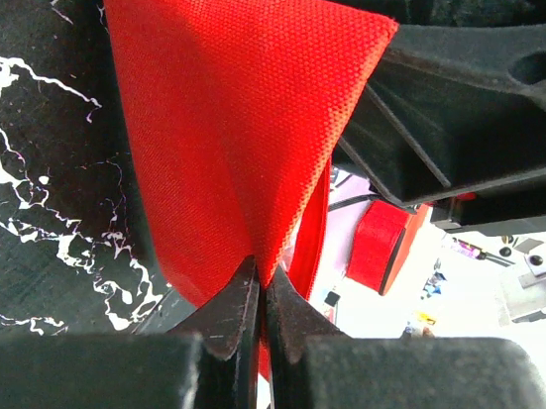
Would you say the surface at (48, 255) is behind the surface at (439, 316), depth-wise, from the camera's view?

no

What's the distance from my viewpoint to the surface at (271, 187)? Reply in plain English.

It's about 4.6in away.

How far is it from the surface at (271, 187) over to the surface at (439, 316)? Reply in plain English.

Close to 108.2in.

